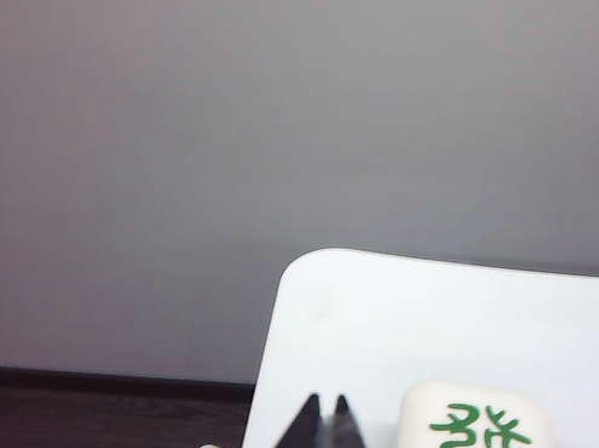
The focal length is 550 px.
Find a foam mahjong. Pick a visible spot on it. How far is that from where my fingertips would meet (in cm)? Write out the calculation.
Where the fingertips would meet: pixel (324, 415), depth: about 9.5 cm
Foam mahjong: pixel (478, 442), depth: about 27.7 cm
Forward = object depth - fingertip depth = 27.7 - 9.5 = 18.2 cm
Right of the fingertips: about 5.9 cm
Down from the fingertips: about 8.6 cm
Total distance = sqrt(forward^2 + right^2 + down^2) = sqrt(18.2^2 + 5.9^2 + 8.6^2) = 21.0 cm
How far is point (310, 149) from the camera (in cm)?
80.4
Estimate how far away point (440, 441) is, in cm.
27.8
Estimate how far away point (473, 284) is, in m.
0.487
